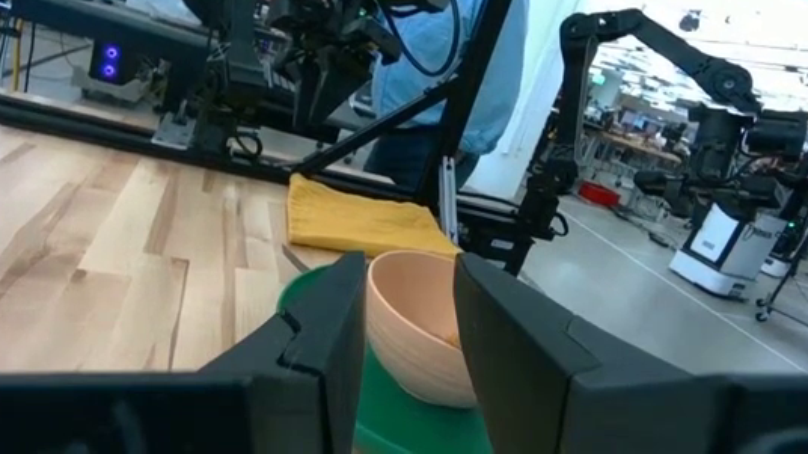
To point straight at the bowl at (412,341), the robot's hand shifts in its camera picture down.
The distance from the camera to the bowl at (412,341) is 32 cm.
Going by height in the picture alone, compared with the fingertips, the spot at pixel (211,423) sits lower.
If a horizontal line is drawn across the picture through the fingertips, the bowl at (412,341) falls below it.
